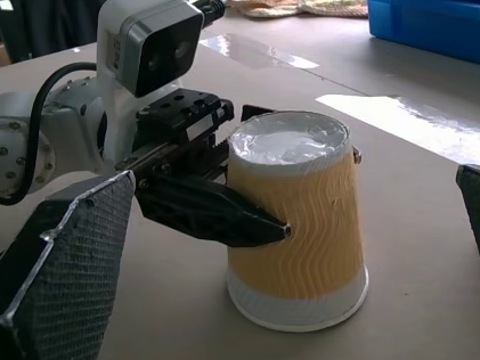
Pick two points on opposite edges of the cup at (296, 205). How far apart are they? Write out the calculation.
Real span ~ 10.4 cm
Opposite edges: (296, 110), (298, 331)
Span in pixels = sqrt((298 - 296)**2 + (331 - 110)**2) = 221 px
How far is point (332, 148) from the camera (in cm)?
18.9
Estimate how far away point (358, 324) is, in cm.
20.8
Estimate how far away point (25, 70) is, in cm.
63.8
